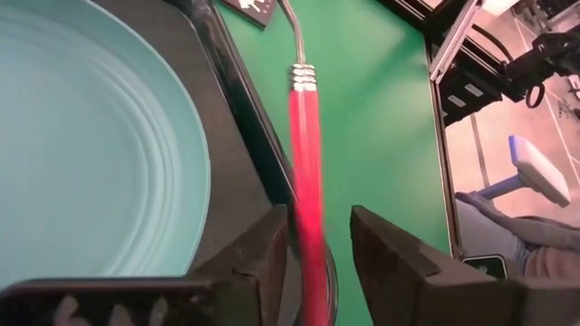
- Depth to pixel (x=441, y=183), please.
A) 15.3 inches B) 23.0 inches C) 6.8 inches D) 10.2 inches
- A) 15.3 inches
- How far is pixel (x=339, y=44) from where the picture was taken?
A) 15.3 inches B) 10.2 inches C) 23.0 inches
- A) 15.3 inches
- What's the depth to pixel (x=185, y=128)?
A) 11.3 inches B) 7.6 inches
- B) 7.6 inches
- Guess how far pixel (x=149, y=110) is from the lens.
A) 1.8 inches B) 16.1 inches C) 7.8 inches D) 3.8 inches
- C) 7.8 inches
